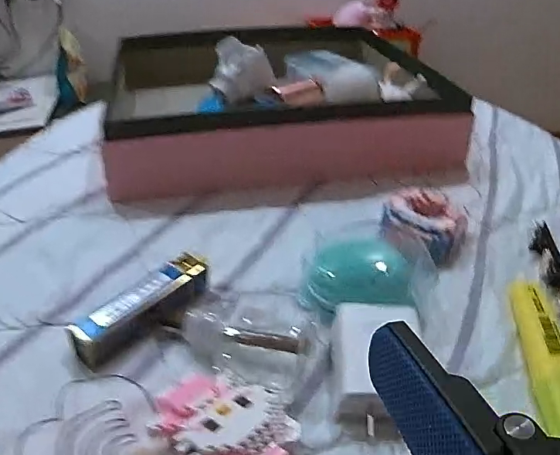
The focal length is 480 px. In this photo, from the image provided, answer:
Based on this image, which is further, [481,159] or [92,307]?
[481,159]

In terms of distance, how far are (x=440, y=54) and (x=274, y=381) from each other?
1.744 metres

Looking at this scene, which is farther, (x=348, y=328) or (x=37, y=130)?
(x=37, y=130)

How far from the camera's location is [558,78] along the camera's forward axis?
6.164ft

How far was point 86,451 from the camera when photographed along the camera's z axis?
6.35 inches

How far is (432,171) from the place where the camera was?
35.9 cm

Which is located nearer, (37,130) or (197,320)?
(197,320)

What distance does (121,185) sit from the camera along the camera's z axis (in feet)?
1.003

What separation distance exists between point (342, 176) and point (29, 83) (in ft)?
4.240

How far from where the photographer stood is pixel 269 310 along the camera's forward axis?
236 mm

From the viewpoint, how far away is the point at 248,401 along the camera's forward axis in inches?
6.60

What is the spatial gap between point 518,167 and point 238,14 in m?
1.248

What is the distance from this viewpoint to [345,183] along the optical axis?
34.1 cm

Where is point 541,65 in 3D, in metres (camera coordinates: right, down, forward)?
(1.214, -0.668, 1.814)

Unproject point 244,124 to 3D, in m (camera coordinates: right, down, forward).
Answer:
(-0.022, -0.066, 0.304)

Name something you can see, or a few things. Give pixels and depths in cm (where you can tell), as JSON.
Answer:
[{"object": "blue tube", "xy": [137, 317], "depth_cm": 21.0}, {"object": "teal case", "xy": [358, 279], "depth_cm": 22.6}, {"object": "pink box", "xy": [284, 144], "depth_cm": 31.8}, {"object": "white charger", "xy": [358, 365]}, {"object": "yellow highlighter", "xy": [547, 352], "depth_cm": 19.9}]

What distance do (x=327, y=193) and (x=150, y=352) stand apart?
171 millimetres

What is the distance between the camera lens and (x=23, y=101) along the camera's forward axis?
3.629 ft
